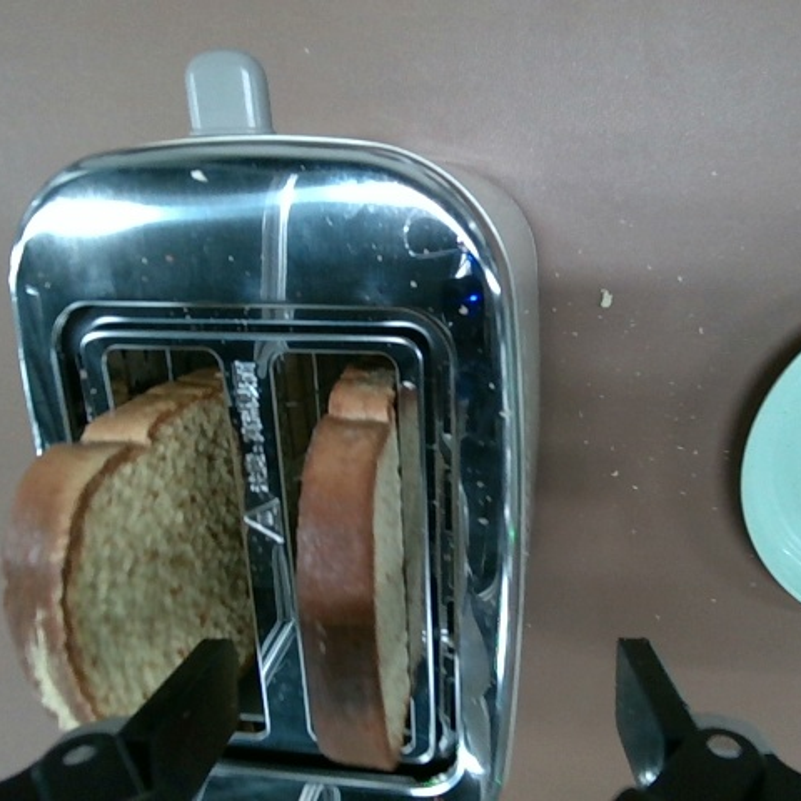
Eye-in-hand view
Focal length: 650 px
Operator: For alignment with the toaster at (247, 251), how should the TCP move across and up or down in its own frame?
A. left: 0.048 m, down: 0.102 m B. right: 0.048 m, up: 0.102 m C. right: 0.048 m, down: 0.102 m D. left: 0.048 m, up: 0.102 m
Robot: D
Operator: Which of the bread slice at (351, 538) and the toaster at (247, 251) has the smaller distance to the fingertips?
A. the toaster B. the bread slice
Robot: B
